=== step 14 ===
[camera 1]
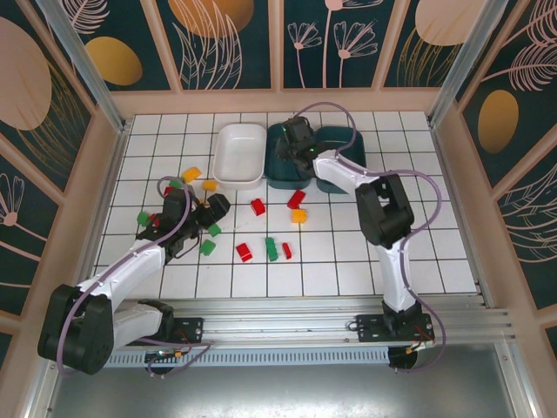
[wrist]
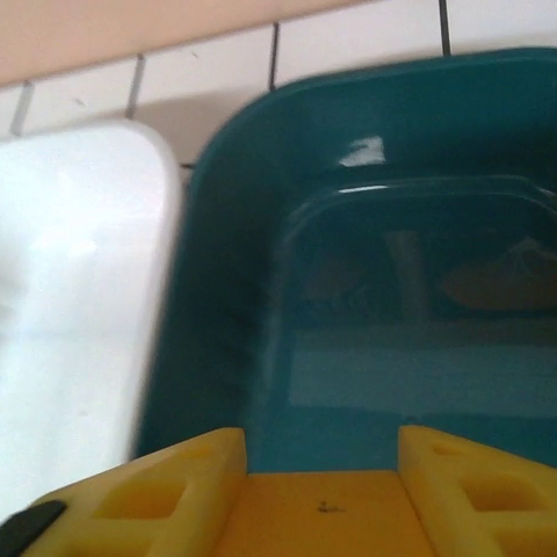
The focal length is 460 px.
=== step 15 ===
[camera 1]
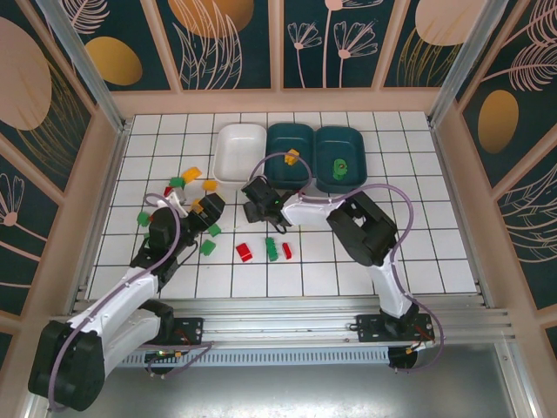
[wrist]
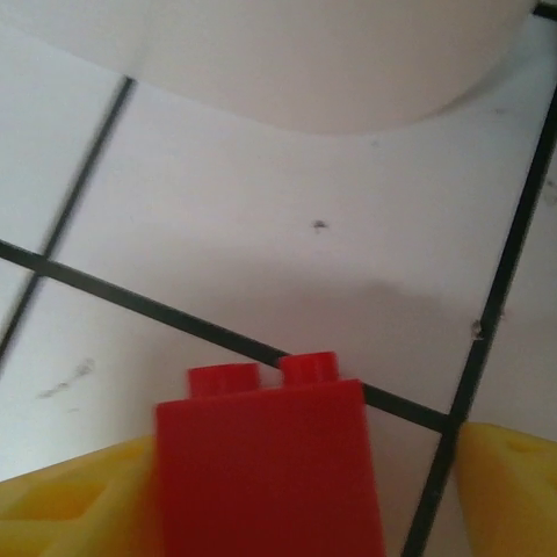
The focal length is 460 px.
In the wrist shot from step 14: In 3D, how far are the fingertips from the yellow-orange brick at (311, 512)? 2.4 centimeters
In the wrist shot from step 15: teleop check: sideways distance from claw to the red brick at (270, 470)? Left by 0.8 centimeters
